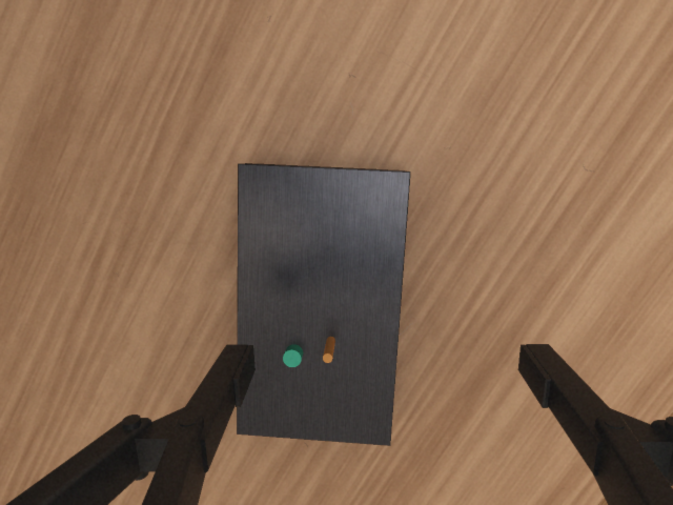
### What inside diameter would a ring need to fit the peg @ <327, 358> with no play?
~0.004 meters

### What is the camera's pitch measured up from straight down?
~11°

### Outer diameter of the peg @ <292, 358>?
~0.009 meters

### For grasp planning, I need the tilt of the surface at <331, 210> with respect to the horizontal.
~0°

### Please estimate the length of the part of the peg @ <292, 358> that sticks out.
~0.007 meters

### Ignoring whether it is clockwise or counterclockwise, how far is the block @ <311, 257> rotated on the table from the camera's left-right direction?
~87°

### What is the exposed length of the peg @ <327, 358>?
~0.021 meters

